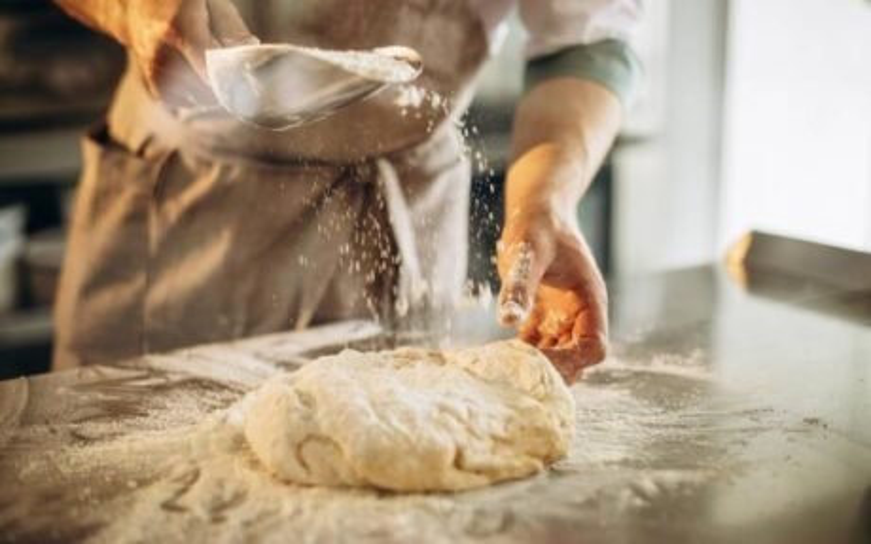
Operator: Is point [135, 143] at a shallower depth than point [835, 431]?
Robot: No.
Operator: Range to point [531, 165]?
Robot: Roughly 2.01 meters.
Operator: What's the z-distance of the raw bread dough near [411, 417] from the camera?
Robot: Roughly 1.53 meters.
